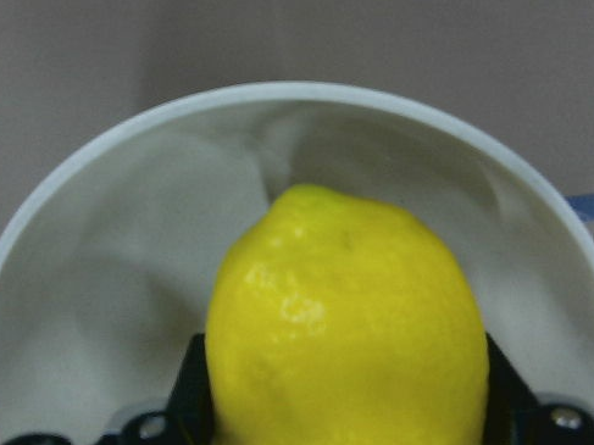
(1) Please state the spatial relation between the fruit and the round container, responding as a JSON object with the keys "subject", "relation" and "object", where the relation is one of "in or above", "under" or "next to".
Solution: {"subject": "fruit", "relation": "in or above", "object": "round container"}
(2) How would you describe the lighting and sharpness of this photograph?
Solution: The photograph is dimly lit and somewhat soft in focus.
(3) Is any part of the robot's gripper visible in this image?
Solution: Yes, dark parts of the gripper are visible along the bottom edge.
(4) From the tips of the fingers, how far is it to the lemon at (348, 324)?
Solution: 4.2 centimetres
